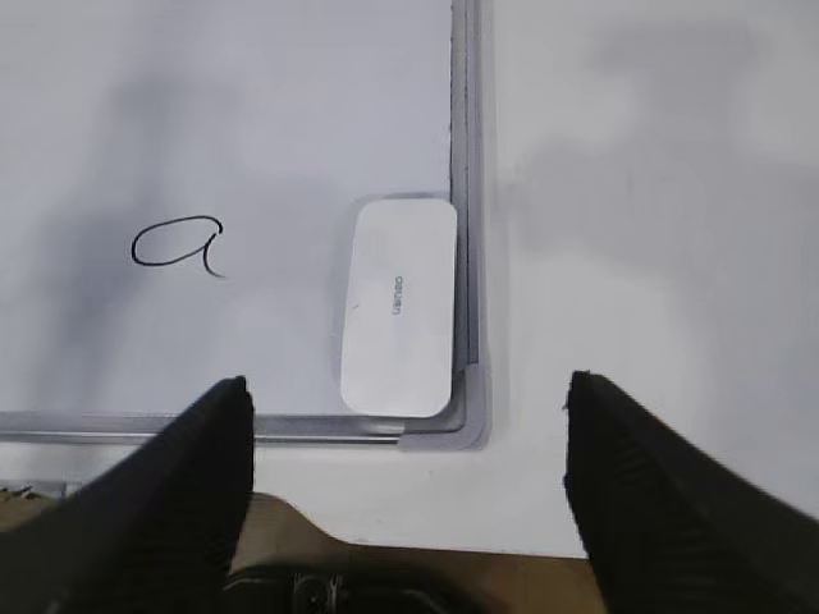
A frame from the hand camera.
Q1. How far ahead of the fingertips is the white eraser near (x=397, y=351), measured along the gripper's pointing direction?
A1. 8 in

